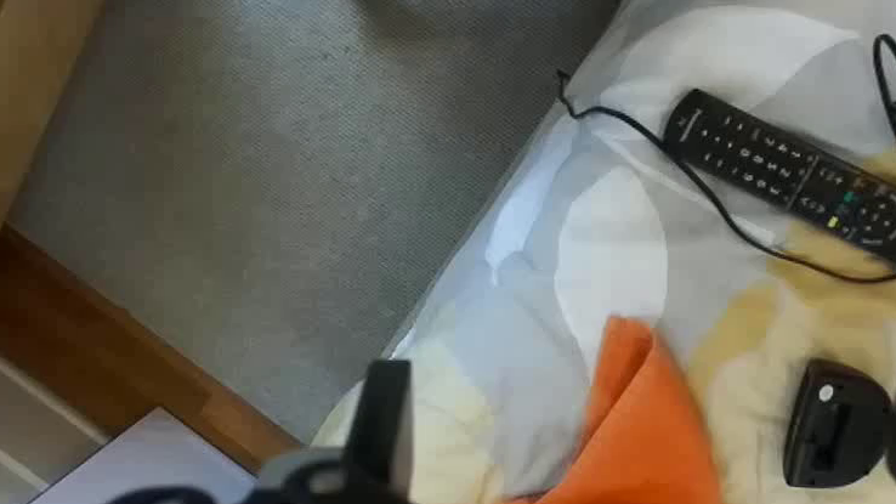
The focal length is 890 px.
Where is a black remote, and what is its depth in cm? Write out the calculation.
Pixel: (752, 154)
Endpoints: (792, 213), (823, 149)
Size in the image = sqrt((823 - 792)^2 + (213 - 149)^2) = 71 px
Actual size ≈ 4.8 cm
Distance = focal length * actual size / size in the image = 890 * 4.8 / 71 = 60.2 cm
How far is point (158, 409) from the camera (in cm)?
159.4
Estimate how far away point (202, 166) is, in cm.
145.6
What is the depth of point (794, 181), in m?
0.635
